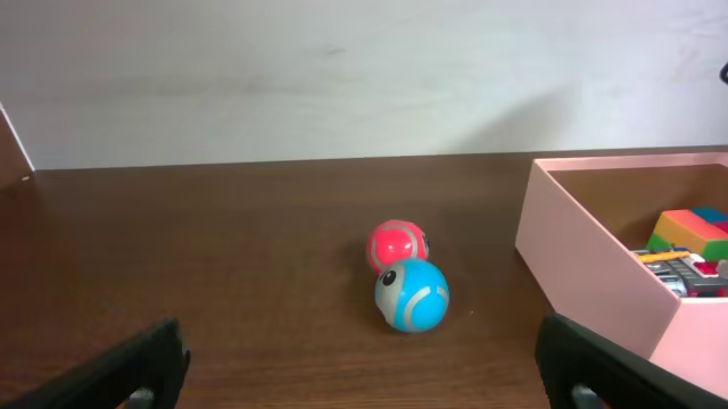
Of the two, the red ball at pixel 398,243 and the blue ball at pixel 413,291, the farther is the red ball.
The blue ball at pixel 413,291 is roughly 0.056 meters across.
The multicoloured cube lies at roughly 0.333 meters from the camera.
